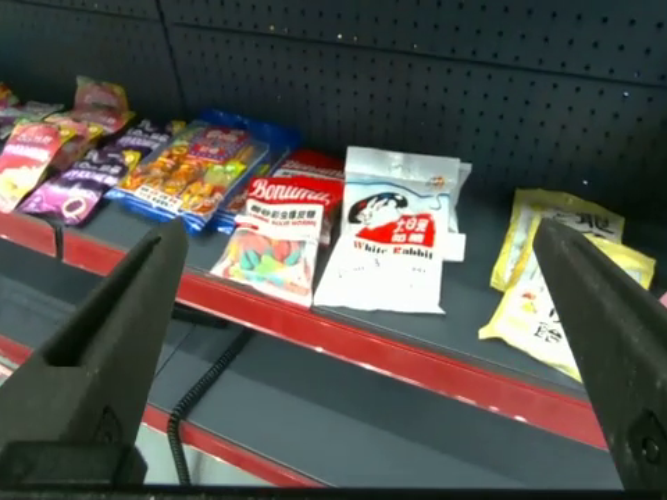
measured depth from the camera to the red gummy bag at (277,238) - 541 millimeters
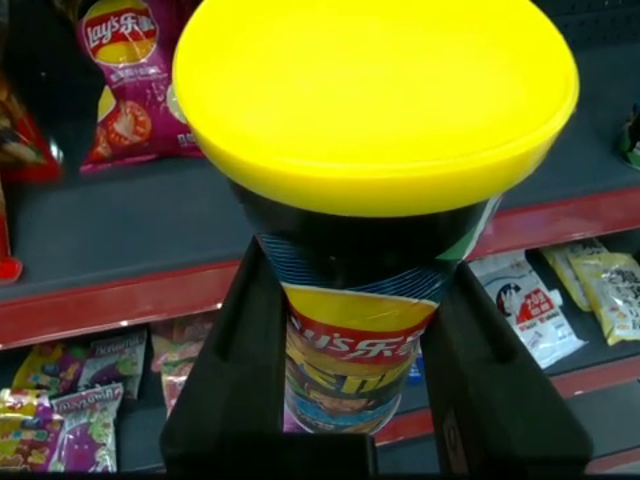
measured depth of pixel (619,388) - 1101 millimeters
